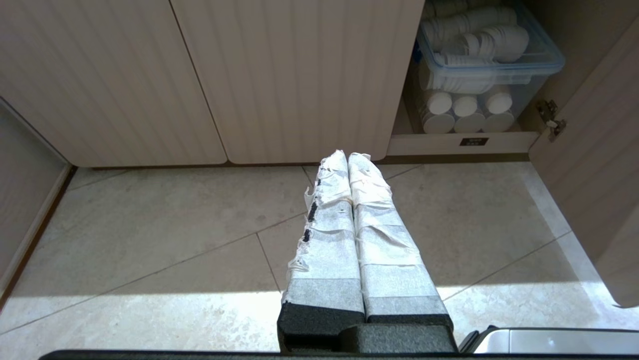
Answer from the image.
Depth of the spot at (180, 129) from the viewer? 76.6 centimeters
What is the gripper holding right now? Nothing
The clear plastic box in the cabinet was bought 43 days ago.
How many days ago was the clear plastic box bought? The clear plastic box was bought 43 days ago.
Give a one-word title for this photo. Cupboards
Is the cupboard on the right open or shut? The cupboard on the right is open.
